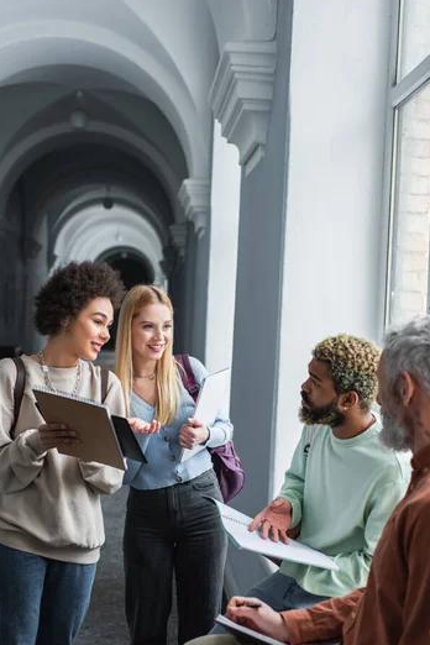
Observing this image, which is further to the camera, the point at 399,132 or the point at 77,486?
the point at 399,132

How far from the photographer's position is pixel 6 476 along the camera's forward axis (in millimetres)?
2777

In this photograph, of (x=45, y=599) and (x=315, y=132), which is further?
(x=315, y=132)

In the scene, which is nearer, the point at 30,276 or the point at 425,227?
the point at 425,227

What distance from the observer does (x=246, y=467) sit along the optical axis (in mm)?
5140

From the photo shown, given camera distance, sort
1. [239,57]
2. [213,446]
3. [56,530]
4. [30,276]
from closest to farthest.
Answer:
[56,530]
[213,446]
[239,57]
[30,276]

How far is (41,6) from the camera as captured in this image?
9012 mm

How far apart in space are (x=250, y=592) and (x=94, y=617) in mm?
2398

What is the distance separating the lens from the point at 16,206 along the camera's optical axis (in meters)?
18.9

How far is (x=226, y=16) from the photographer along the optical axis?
5.26m

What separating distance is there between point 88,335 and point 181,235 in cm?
1061

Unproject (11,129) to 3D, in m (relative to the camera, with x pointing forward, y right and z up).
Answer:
(14.48, -3.20, 3.04)

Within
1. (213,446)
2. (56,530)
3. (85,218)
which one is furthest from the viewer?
(85,218)

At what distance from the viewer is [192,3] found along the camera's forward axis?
26.7 ft

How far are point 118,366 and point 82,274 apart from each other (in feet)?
1.63

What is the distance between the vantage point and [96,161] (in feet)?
66.2

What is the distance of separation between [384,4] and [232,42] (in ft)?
2.89

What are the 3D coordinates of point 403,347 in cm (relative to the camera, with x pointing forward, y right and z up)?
(203, 42, -6)

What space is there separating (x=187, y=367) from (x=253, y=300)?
1.54m

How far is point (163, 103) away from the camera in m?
10.2

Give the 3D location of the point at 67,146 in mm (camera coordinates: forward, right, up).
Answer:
(18140, -2915, 3475)

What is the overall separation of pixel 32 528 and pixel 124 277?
148 ft

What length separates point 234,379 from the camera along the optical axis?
592cm
